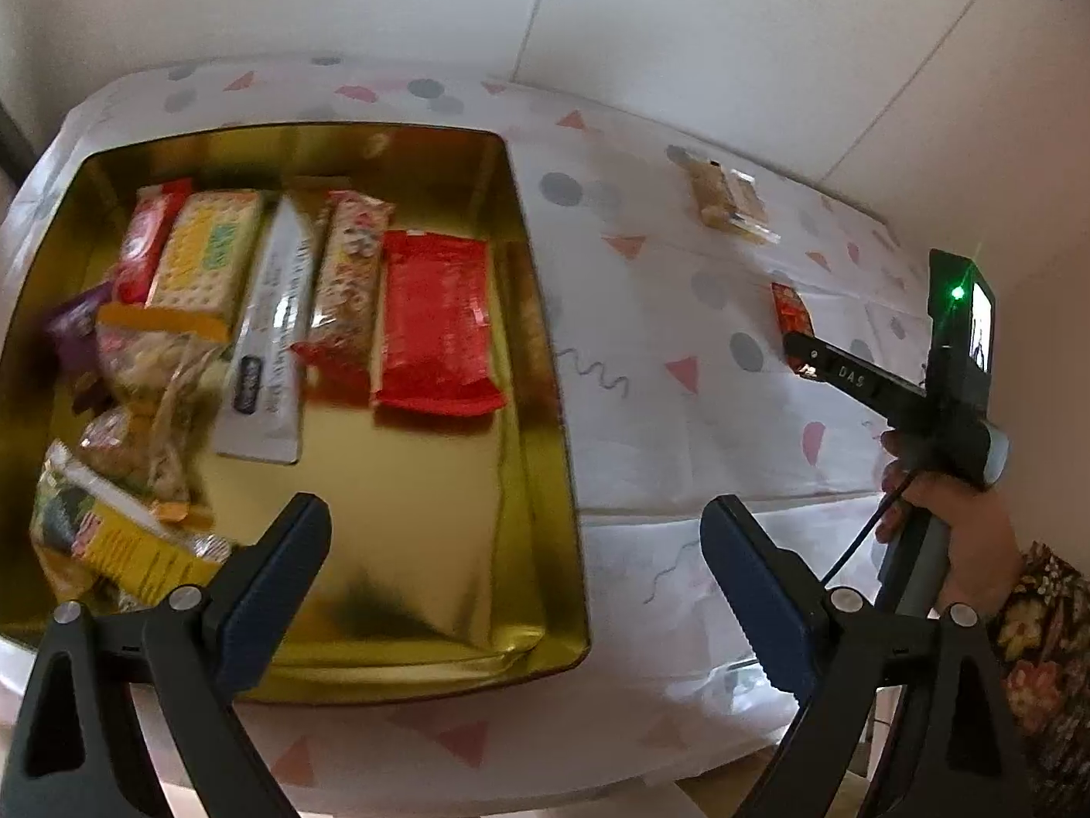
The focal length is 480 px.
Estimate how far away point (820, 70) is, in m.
0.328
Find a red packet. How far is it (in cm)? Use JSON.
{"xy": [434, 364], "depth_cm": 22.4}
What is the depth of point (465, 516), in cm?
21.2
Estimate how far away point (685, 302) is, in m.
0.303
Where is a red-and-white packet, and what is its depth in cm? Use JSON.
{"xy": [159, 203], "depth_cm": 21.8}
